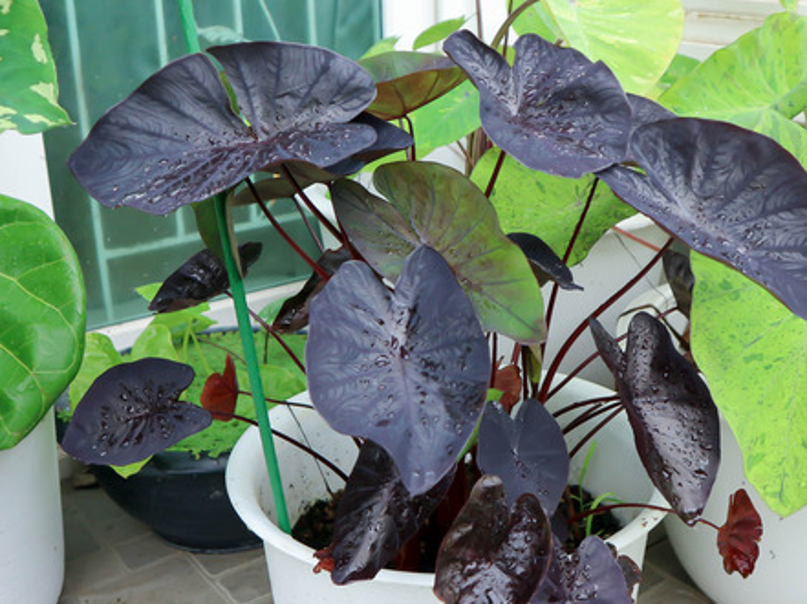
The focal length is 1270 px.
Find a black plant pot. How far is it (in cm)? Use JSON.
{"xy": [182, 502], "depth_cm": 128.8}
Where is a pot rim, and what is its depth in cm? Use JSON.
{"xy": [387, 577], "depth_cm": 92.6}
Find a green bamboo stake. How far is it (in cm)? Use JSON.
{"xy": [224, 244], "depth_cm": 91.4}
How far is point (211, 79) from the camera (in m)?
0.835
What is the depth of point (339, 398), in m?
0.757
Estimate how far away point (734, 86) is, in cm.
109.8
